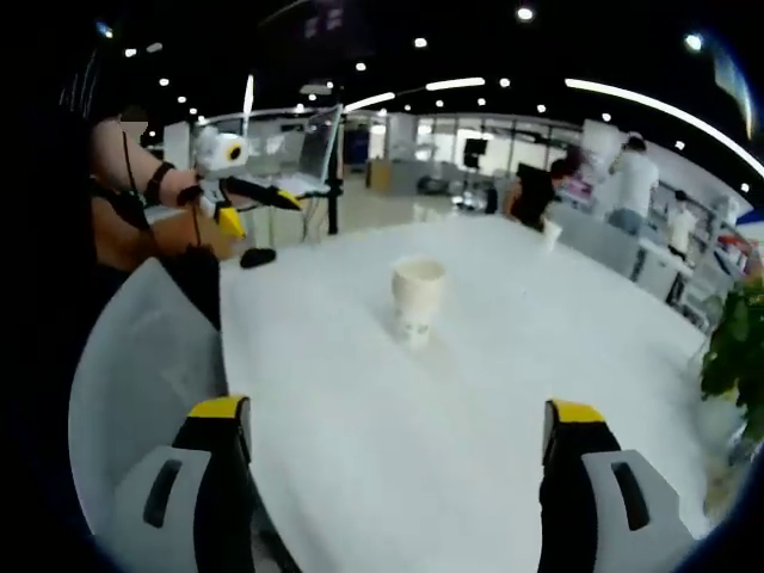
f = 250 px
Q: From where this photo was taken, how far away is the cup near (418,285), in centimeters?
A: The range from the camera to the cup near (418,285) is 31.4 cm.
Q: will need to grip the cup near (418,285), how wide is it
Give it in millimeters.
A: The cup near (418,285) measures 61 mm across.
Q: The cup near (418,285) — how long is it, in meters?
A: A ruler laid along the cup near (418,285) would read about 0.131 m.
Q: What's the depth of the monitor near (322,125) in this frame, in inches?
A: The monitor near (322,125) is at a depth of 24.8 in.
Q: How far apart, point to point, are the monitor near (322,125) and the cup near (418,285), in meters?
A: The distance of the monitor near (322,125) from the cup near (418,285) is about 0.639 m.
